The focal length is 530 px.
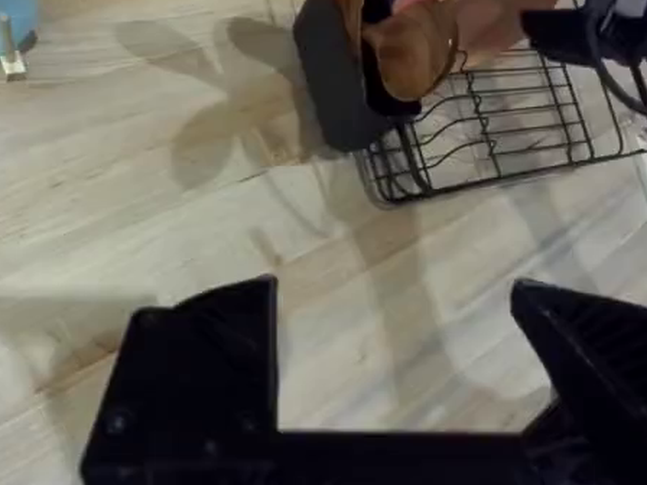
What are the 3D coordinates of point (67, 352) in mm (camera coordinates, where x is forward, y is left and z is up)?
(402, 204, -88)

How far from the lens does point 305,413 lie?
19.32 inches

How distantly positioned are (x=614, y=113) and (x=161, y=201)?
687 mm

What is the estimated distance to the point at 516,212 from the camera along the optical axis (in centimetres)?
67.9

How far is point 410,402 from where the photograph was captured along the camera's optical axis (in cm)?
55.0

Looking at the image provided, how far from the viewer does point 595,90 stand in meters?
0.81

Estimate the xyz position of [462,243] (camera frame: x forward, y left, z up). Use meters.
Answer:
(0.626, -0.160, -0.001)

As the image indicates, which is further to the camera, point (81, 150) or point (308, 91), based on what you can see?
point (308, 91)

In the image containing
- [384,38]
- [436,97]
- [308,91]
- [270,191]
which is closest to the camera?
[384,38]

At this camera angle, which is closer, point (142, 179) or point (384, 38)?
point (384, 38)

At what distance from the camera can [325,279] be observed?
529 millimetres

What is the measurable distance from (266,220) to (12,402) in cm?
26.4

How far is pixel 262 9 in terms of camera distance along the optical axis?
55.8cm

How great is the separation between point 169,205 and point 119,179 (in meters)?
0.05

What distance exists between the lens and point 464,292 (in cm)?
61.3

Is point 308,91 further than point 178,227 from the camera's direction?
Yes

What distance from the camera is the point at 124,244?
1.445 feet

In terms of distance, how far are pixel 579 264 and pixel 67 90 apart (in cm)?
64.0

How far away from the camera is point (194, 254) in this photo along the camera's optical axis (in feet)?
1.54

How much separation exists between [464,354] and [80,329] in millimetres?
401

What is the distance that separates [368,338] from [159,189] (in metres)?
0.25

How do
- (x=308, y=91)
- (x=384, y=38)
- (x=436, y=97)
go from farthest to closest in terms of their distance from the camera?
(x=436, y=97)
(x=308, y=91)
(x=384, y=38)

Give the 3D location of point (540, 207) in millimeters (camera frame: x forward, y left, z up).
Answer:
(703, -277, 45)
